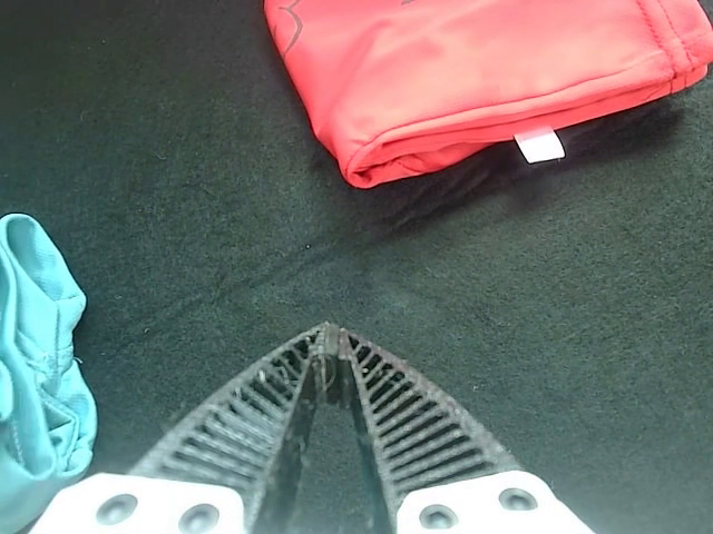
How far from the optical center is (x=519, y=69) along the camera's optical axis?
18.7 cm

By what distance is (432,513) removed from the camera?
0.244ft

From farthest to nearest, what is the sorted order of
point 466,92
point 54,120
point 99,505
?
point 54,120 → point 466,92 → point 99,505

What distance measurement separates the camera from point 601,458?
17.8 cm

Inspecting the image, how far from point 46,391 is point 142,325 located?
4.3 centimetres

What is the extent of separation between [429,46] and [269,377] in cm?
15.0

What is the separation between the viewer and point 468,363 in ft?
0.639

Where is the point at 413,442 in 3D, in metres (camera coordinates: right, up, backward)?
(0.011, -0.032, -0.090)

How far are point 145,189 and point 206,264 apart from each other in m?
0.051

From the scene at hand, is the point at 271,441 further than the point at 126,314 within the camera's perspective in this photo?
No

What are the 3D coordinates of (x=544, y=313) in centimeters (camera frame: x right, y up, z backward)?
(7.4, -2.0, -19.5)

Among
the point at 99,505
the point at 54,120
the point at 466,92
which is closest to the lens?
the point at 99,505

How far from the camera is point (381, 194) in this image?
8.69 inches

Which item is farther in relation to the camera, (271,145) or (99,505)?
(271,145)

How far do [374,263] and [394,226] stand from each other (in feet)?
0.060

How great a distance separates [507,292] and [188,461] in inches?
5.77

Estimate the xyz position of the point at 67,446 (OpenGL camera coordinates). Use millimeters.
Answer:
(-109, -72, -196)

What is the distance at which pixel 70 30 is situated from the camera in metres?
0.283

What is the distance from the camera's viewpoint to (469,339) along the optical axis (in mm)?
197

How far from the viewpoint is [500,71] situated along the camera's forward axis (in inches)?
7.38

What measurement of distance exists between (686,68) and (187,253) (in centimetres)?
20.8

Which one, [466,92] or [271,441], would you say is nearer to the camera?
[271,441]

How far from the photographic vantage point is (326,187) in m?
0.225
